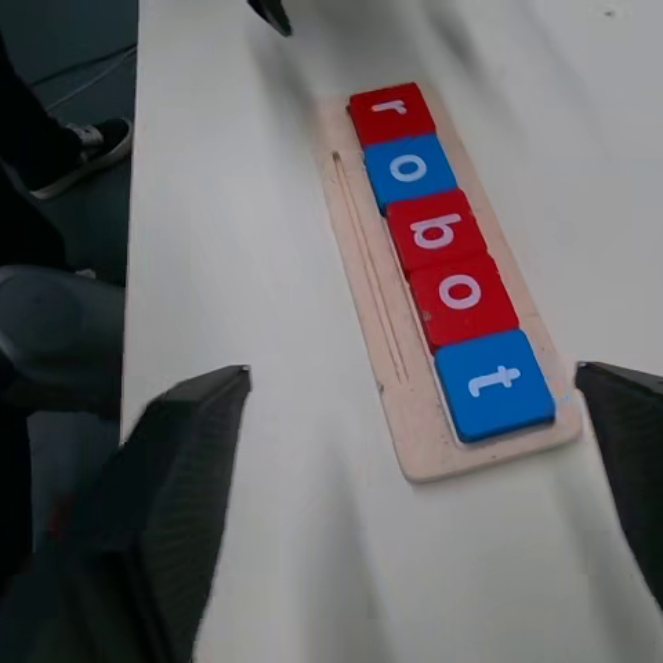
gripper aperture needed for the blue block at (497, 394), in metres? 0.028 metres
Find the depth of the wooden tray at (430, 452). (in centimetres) 15.7 centimetres
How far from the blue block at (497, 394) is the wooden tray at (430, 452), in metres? 0.026 metres
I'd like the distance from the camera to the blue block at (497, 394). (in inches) 6.1 inches
